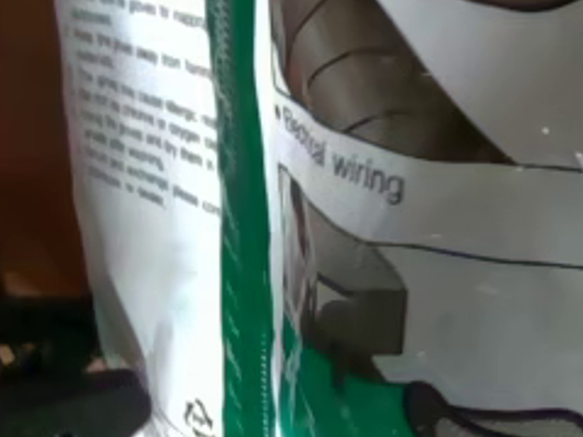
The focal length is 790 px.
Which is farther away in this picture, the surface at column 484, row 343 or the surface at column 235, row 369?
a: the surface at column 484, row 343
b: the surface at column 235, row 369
b
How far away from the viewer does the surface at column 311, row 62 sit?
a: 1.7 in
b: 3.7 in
b
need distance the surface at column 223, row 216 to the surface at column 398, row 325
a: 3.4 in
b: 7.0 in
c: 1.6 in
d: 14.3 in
c
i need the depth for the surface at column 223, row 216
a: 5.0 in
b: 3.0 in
a
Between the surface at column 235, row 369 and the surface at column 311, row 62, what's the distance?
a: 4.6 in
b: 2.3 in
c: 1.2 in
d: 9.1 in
b
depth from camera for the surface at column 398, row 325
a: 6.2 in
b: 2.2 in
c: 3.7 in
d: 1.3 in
c
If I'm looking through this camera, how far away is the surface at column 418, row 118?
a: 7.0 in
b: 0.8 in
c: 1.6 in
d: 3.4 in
d
